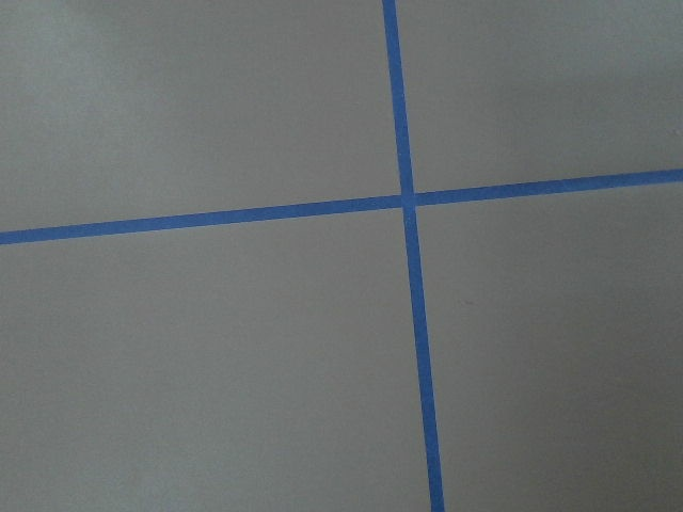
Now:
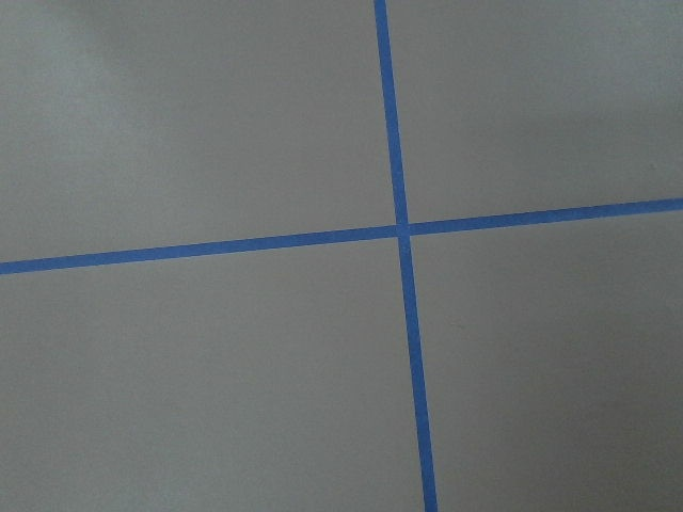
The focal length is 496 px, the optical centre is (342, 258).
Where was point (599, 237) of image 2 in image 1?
[616, 208]
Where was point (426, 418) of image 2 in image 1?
[431, 398]
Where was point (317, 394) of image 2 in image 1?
[317, 372]
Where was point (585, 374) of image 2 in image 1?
[598, 353]
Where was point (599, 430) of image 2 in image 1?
[612, 410]
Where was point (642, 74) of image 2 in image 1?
[666, 33]
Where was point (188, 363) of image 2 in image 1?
[181, 340]
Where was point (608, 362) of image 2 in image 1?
[623, 339]
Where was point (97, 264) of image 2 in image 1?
[85, 235]
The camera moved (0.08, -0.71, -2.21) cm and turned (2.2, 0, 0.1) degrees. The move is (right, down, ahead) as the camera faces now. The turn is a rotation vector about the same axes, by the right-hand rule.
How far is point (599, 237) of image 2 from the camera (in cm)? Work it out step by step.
In image 1: (616, 208)
Lens distortion: small
Corrected for the turn = (616, 208) rotated by (-2.2, 0, -0.1) degrees = (615, 227)
Shift in x = 615 - 599 = 16 px
Pixels from centre = 615 - 342 = 273 px
Depth = (focal length * move right - pixels from centre * move ahead) / shift = (496 * 0.08 - 273 * (-2.21)) / 16 = (39.68 - (-603.33)) / 16 = 643.01 / 16 = 40.2 cm
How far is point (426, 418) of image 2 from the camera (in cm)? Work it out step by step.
In image 1: (431, 398)
Lens distortion: small
Corrected for the turn = (431, 398) rotated by (-2.2, 0, -0.1) degrees = (432, 419)
Shift in x = 432 - 426 = 6 px, too small to triangulate
Depth ≈ 39.6 cm
